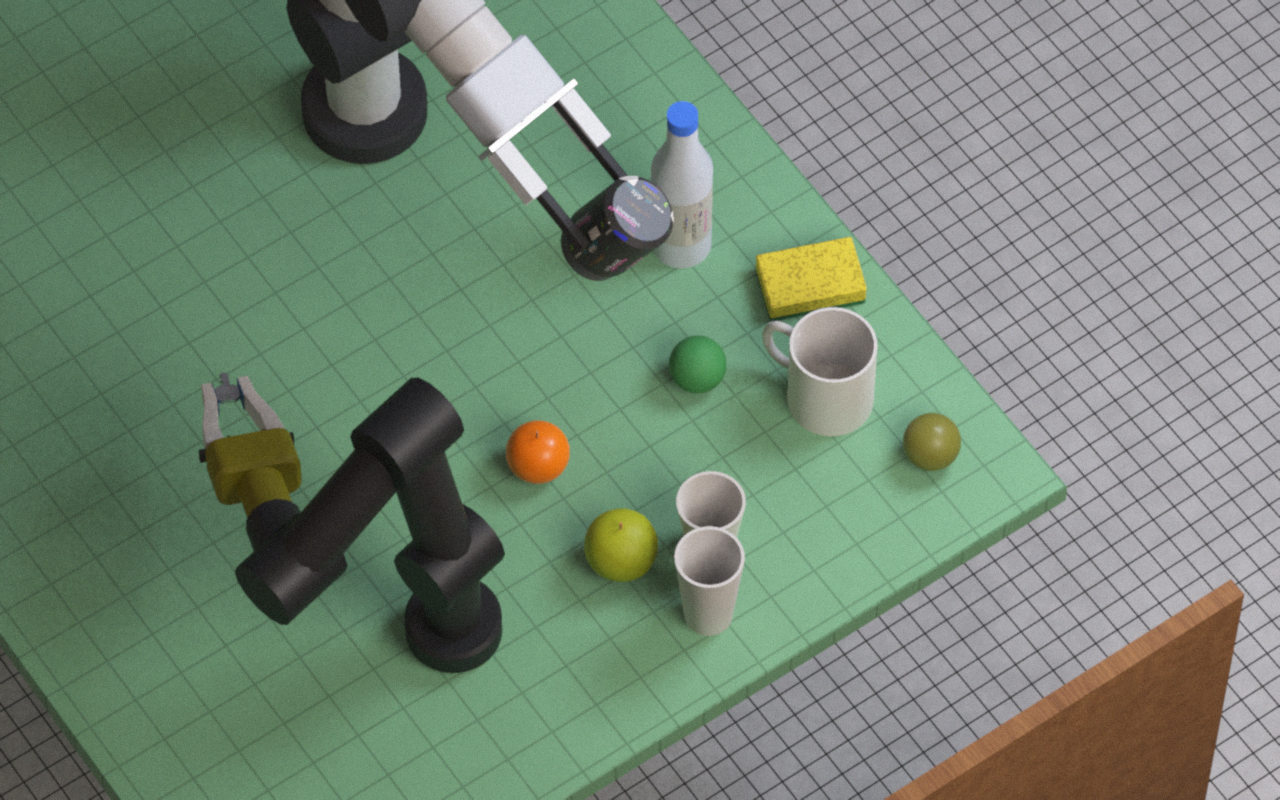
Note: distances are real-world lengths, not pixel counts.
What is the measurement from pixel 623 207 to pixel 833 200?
4.229 feet

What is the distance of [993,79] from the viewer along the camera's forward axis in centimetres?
653.1

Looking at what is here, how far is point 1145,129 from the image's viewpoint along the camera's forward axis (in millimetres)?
6496

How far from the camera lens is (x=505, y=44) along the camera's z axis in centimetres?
519.9

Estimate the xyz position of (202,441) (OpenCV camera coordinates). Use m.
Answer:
(-0.426, 0.040, 5.517)

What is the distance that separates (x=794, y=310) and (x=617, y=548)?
344 mm

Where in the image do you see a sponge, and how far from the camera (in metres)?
(810, 278), 5.578 metres

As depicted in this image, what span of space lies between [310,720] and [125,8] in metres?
0.843

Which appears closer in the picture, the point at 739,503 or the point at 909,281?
the point at 739,503

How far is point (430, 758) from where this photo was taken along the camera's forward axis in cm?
534.1

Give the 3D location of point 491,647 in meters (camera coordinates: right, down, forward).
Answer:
(-0.141, 0.235, 5.377)

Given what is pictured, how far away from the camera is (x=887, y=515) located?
5.474 meters

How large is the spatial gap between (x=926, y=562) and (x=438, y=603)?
0.497 meters

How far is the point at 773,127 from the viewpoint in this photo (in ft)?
21.318

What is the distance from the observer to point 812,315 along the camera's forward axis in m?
5.471

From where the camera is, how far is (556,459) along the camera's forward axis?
5.454 meters

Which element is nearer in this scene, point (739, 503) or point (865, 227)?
point (739, 503)

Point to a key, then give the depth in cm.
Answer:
[227, 390], 540.9 cm
